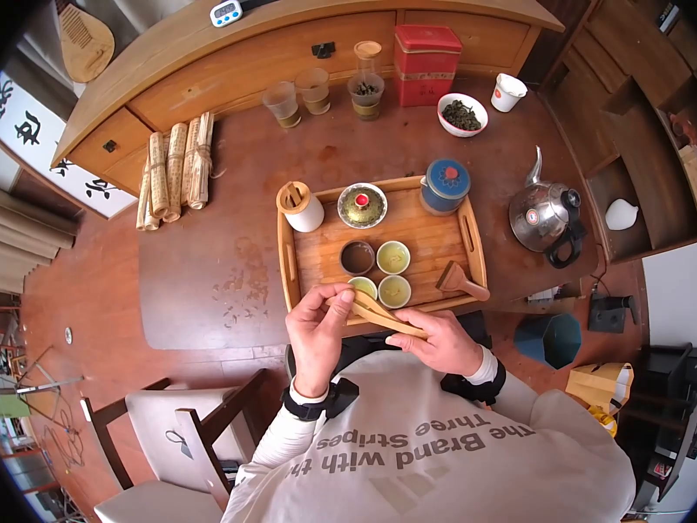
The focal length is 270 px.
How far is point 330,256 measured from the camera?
50.0cm

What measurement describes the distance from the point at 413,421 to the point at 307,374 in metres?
0.140

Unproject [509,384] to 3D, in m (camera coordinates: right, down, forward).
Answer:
(0.234, 0.181, 0.310)

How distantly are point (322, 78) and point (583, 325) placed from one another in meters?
1.577

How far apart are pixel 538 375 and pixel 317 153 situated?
1.405 metres

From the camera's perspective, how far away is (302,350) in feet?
0.986

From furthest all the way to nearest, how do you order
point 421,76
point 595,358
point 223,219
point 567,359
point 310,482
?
point 595,358, point 567,359, point 223,219, point 421,76, point 310,482

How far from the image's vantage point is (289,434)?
31.0cm

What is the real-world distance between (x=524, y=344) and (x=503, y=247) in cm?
86.8

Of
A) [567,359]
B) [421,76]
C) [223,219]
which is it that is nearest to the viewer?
[421,76]

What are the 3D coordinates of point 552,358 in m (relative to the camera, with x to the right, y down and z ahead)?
(0.795, 0.381, 0.772)

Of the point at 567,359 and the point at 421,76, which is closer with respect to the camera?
the point at 421,76

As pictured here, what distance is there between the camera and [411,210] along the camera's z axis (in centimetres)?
50.1

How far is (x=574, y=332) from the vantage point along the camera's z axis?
0.764 metres

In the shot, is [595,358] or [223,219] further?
[595,358]

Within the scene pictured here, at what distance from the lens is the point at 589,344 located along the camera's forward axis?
89.6 cm

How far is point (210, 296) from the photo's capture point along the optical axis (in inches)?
20.89

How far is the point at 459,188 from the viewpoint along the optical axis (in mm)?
386

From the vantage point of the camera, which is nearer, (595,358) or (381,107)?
(381,107)

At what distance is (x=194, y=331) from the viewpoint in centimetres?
52.7

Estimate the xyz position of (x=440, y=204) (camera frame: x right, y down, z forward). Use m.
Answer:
(0.150, -0.094, 0.415)

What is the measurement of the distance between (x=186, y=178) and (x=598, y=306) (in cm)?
195.7

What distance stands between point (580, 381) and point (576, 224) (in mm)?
1218
